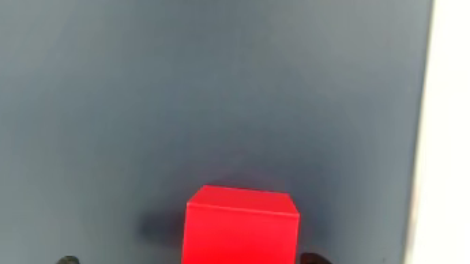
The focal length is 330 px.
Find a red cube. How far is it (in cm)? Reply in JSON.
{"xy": [241, 232], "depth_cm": 12.9}
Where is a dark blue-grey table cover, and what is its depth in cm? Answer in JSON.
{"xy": [78, 27], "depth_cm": 17.3}
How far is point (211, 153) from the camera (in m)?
0.174
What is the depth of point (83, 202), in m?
0.175
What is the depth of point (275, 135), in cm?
17.4
